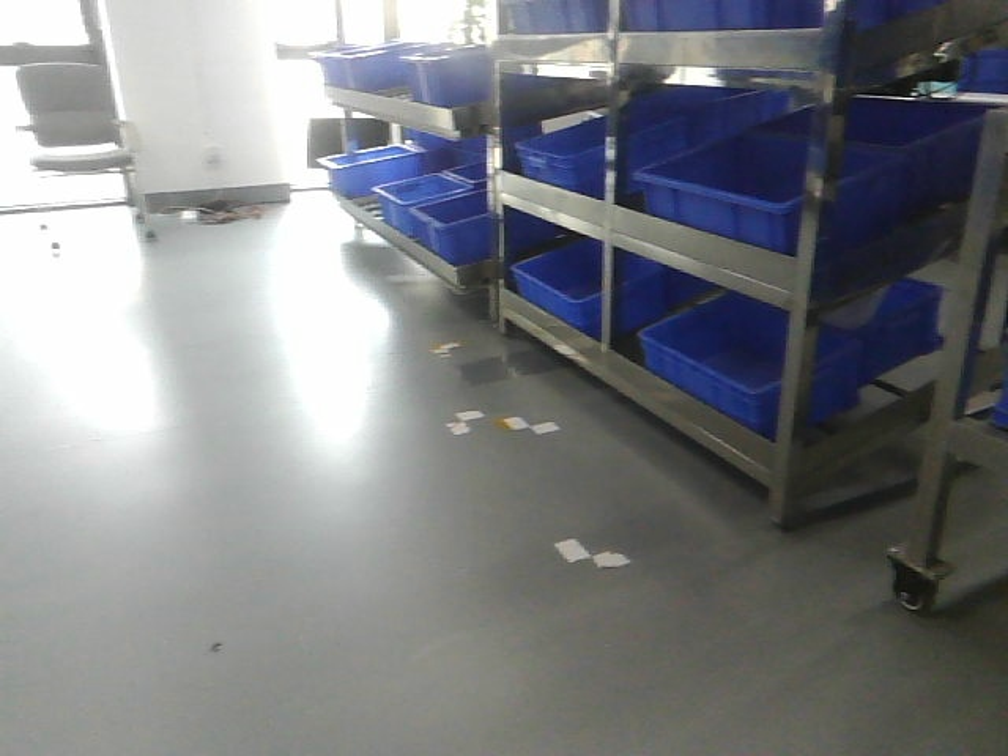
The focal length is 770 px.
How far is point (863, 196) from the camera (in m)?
1.557
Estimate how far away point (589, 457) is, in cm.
196.8
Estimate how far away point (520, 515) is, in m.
1.723
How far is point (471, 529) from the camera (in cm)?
167.5
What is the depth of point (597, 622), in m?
1.405
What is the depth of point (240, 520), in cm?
171.6
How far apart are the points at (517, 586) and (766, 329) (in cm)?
93.8
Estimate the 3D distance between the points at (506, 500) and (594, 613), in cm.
42.4
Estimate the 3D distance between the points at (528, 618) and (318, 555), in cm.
46.8
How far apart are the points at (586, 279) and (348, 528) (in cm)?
131.2
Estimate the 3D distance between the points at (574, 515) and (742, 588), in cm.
39.8
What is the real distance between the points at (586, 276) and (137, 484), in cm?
151.8
